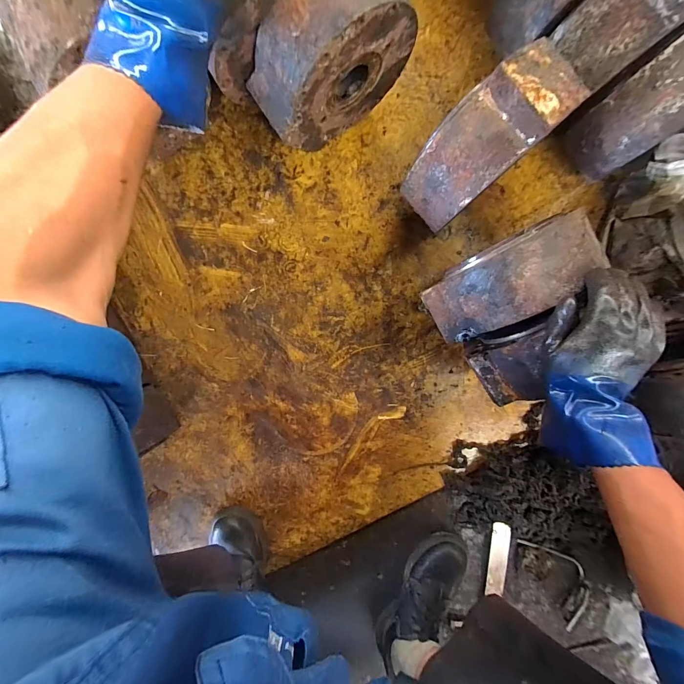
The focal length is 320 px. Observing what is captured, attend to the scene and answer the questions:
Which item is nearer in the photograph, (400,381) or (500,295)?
(500,295)

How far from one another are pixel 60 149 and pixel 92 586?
0.272m

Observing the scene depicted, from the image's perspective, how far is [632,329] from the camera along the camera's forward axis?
339 millimetres

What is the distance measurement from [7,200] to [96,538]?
206 mm

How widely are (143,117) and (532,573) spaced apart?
0.892 metres

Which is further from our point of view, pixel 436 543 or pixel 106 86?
pixel 436 543

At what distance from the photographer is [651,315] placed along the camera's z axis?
35.4 centimetres

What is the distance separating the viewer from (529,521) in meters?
0.586

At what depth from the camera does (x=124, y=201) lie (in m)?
0.256

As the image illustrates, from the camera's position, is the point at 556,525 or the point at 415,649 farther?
the point at 556,525

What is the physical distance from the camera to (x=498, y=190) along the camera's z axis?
1.924 feet

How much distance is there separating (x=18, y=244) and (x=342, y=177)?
0.512 metres

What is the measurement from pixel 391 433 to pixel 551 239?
416mm

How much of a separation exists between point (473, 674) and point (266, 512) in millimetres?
408

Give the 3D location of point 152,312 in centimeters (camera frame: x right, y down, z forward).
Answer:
(-37.3, -5.8, 63.3)

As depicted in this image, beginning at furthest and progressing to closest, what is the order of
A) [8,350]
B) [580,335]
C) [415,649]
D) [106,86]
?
[415,649], [580,335], [106,86], [8,350]

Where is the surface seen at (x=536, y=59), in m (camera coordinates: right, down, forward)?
(0.217, -0.315, 0.359)

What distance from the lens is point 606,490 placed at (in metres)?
0.327

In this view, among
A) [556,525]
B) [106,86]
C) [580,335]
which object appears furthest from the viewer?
[556,525]

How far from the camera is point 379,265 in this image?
60.9 centimetres

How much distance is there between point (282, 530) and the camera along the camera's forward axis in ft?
2.095

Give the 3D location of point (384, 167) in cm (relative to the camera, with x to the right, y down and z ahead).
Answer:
(7.9, -32.1, 59.1)

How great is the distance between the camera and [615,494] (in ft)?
1.043
